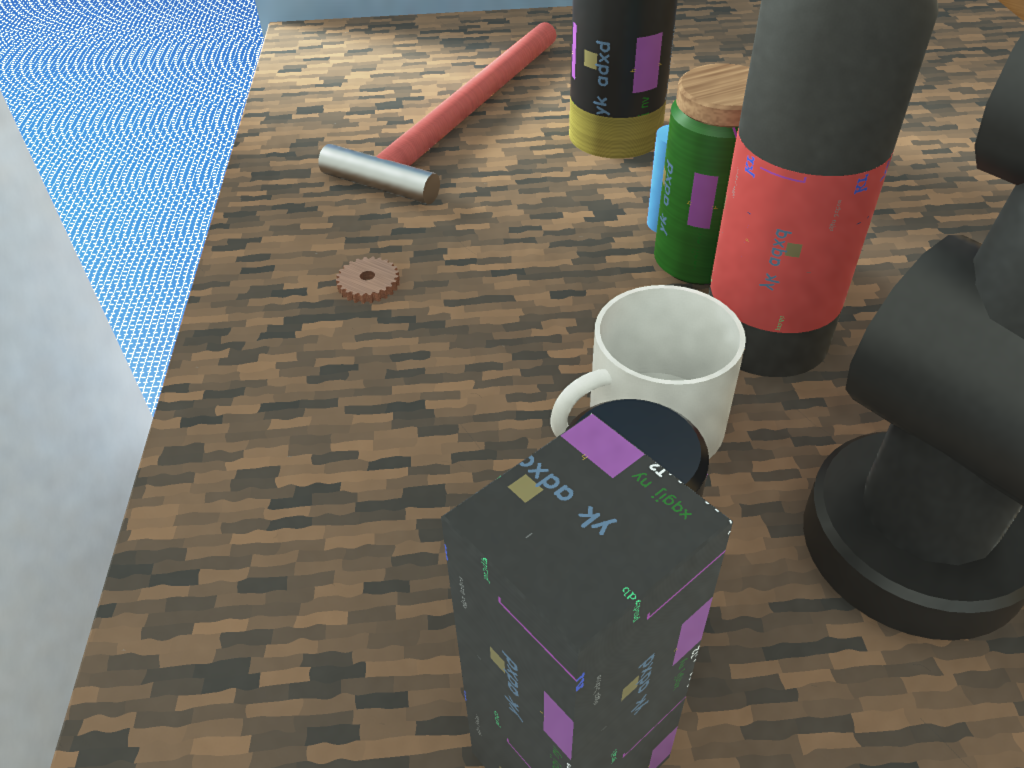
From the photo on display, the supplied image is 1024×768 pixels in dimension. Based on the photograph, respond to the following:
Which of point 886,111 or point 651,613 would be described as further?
point 886,111

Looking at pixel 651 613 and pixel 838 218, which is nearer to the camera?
pixel 651 613

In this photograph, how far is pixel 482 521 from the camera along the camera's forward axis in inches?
10.73

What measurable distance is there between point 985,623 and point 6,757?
3.381ft

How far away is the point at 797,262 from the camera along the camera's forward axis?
514mm

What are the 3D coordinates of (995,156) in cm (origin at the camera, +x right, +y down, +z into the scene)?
(19.4, -9.1, 34.5)

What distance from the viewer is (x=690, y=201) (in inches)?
23.66

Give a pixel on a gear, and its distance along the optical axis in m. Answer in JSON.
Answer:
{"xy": [365, 288], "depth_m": 0.646}

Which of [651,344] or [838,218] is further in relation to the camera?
[651,344]

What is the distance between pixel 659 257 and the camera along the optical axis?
0.657 m

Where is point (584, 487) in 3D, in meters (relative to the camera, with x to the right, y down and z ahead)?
(0.024, 0.034, 0.281)

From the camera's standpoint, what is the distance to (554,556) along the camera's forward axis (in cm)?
26.3

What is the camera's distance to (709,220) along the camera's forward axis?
60.5cm

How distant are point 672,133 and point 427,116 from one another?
0.293 meters

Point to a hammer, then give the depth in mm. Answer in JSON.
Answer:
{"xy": [432, 128], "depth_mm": 788}

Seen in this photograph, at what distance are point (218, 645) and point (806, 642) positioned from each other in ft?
1.004

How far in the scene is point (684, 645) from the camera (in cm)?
31.3

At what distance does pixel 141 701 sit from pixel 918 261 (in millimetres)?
424

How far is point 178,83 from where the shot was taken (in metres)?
2.533
